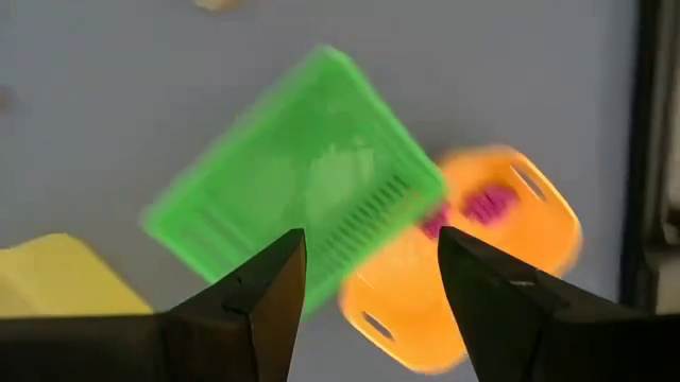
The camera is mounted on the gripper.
**Is pixel <318, 72> in front of pixel <262, 92>, as seen from the camera?**
Yes.

**I'd like the distance from the camera to pixel <313, 204>. (in centimeters) Round it.**
About 27 cm.

**I want to know how far pixel <318, 72> is from pixel <335, 113>. (in centimeters) Round it.**
About 5 cm.

